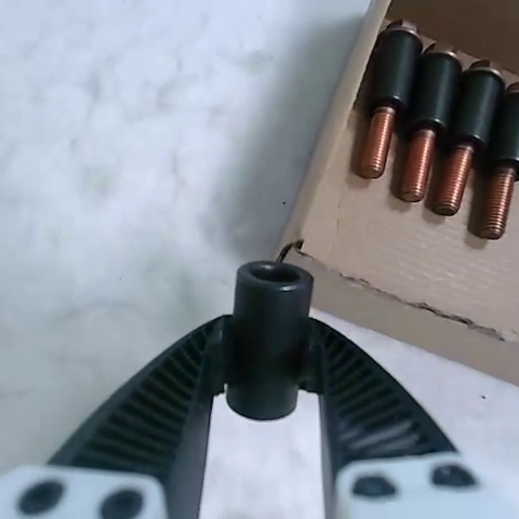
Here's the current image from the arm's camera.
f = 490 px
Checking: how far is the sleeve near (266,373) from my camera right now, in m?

0.123 metres

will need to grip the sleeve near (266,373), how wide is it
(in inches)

0.9 inches

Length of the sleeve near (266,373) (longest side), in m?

0.042 metres

